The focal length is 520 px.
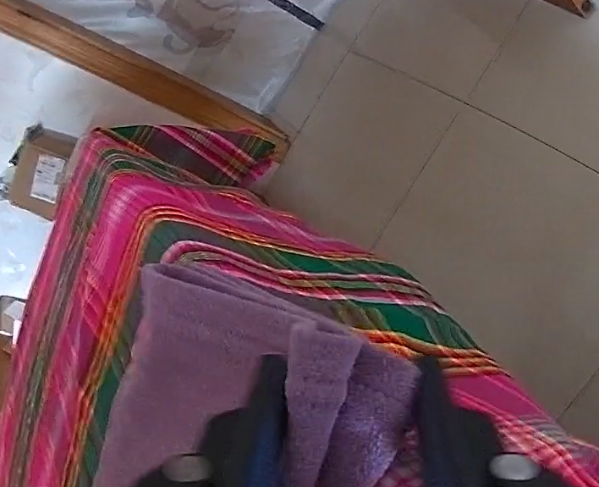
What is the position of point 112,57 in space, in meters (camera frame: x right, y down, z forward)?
(-0.548, -0.527, 1.355)

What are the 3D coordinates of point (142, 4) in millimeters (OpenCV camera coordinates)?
(-539, -786, 1546)

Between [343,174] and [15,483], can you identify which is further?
[343,174]

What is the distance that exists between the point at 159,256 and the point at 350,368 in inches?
6.67

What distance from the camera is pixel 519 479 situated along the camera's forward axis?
70 millimetres

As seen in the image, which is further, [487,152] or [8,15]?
[8,15]

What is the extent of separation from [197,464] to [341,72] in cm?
161.3

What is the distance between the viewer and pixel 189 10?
160.8cm

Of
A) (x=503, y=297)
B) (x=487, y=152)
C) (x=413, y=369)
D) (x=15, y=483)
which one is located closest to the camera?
(x=413, y=369)

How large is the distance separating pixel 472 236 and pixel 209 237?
0.817 meters

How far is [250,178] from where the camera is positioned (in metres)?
0.803

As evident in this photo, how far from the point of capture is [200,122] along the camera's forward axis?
5.127 ft

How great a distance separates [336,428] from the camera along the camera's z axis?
0.102 m

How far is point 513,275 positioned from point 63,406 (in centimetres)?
79.1

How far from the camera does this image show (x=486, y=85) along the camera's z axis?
1.065m

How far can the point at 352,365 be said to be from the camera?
105mm

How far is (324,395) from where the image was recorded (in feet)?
0.337

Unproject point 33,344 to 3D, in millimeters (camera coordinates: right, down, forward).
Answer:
(-301, 113, 522)

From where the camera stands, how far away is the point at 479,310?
3.046 ft

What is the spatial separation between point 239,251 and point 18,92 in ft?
4.451

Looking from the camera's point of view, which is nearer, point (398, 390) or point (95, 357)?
point (398, 390)

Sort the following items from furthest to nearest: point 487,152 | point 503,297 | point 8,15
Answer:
point 8,15, point 487,152, point 503,297

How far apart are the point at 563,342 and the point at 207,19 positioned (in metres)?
1.489
